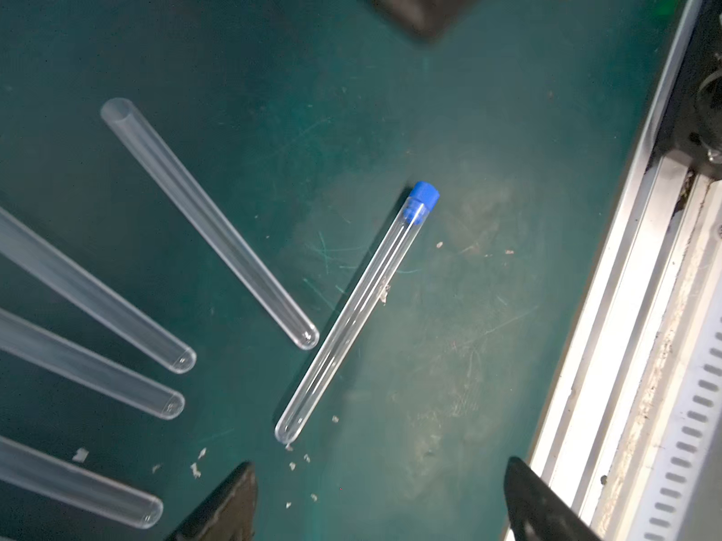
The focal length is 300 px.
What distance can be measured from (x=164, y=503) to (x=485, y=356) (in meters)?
0.207

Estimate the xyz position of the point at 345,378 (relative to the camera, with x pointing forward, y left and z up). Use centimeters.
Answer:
(18.2, 0.8, -6.1)

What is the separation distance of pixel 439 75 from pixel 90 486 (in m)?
0.296

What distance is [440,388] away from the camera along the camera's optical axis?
0.187m

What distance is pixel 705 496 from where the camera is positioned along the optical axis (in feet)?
0.659

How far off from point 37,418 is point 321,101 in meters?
0.223

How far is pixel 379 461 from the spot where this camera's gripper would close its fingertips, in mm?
109

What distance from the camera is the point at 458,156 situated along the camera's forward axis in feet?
0.603

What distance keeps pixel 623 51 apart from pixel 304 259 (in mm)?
238

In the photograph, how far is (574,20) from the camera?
0.186 meters

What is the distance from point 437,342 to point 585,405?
0.115 m

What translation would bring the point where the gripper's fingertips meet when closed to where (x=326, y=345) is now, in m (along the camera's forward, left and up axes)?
(0.088, 0.027, 0.012)

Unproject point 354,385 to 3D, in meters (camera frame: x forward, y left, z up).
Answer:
(0.183, 0.003, -0.066)

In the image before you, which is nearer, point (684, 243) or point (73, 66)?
point (73, 66)

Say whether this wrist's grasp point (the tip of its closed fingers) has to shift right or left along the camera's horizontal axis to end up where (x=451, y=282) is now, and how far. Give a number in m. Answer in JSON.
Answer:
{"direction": "right", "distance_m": 0.051}

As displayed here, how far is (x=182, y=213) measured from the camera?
0.174 m

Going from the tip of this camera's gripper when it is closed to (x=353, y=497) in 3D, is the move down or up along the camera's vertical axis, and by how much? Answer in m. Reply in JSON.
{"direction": "down", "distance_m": 0.079}

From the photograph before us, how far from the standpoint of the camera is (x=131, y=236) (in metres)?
0.172

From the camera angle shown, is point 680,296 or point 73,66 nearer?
point 73,66

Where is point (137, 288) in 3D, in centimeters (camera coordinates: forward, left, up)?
(17.3, 12.0, -1.0)

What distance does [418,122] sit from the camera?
0.182m

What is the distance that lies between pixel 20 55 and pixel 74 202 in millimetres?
70

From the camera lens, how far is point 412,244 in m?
0.183

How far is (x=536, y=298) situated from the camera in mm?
190

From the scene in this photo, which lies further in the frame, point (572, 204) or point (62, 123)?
point (572, 204)
